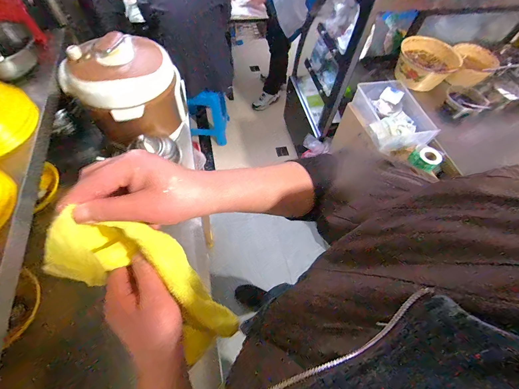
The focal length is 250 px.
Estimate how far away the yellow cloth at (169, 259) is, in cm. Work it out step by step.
Opposite edges: (53, 218), (234, 334)
Real size ≈ 23.5 cm
Apparent size = √((234 − 53)² + (334 − 218)²) = 215 px
Depth = focal length × real size ÷ apparent size = 250 × 23.5 ÷ 215 = 27.3 cm
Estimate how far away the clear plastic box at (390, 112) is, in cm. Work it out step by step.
Opposite edges: (369, 82), (419, 145)
Real size ≈ 31.7 cm
Apparent size = √((419 − 369)² + (145 − 82)²) = 80 px
Depth = focal length × real size ÷ apparent size = 250 × 31.7 ÷ 80 = 99.1 cm
